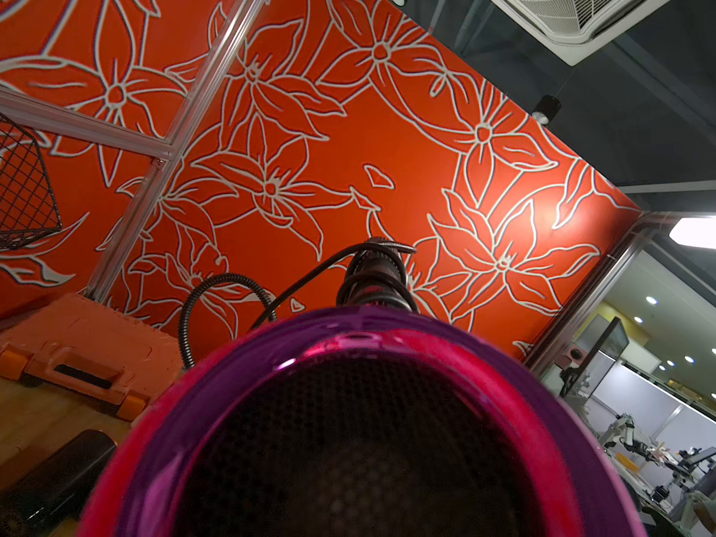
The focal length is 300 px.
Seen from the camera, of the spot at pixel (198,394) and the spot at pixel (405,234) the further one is the spot at pixel (405,234).
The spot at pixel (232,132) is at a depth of 71.0 centimetres.
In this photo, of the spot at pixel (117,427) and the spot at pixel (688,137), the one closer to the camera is the spot at pixel (117,427).
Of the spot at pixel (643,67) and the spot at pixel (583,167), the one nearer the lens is the spot at pixel (583,167).
